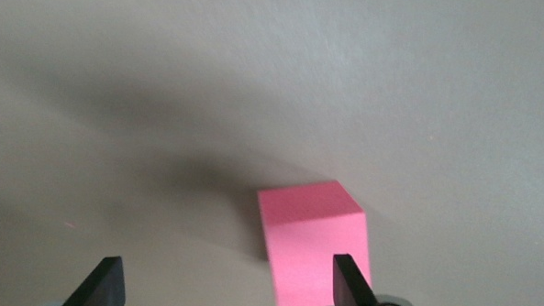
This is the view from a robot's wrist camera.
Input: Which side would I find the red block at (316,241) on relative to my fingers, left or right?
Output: right
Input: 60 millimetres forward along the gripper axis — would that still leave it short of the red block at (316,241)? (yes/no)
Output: no
